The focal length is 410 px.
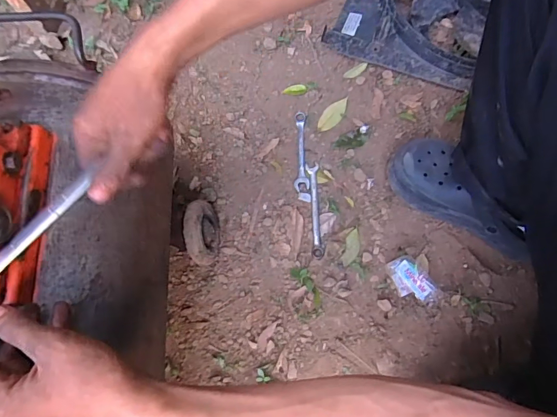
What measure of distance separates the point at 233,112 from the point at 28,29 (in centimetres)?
42.1

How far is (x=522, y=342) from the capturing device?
0.582 m

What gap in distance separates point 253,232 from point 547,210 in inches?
16.28

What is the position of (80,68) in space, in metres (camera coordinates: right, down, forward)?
(-0.202, -0.145, 0.446)

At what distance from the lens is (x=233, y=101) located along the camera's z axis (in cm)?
75.4

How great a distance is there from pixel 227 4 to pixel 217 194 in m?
0.404

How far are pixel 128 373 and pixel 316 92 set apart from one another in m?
0.585

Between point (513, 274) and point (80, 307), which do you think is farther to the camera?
point (513, 274)

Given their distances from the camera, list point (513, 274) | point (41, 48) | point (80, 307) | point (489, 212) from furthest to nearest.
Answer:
point (41, 48), point (513, 274), point (489, 212), point (80, 307)

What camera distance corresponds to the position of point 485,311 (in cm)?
59.4

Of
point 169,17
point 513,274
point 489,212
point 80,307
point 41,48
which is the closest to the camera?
point 169,17

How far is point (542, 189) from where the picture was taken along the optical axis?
403 mm

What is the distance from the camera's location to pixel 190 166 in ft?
2.358

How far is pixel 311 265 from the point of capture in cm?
64.1

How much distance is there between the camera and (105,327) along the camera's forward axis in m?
0.380

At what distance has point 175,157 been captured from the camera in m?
0.723

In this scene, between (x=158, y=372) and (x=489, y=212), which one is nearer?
(x=158, y=372)

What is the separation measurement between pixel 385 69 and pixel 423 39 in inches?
3.23

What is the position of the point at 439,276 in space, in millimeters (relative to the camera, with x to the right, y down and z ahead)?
(246, 103, 616)

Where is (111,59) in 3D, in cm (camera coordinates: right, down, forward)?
(-30.8, -27.8, 80.0)

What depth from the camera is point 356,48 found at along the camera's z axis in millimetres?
759

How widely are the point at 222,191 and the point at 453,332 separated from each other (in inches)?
16.63

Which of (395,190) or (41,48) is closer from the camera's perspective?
(395,190)
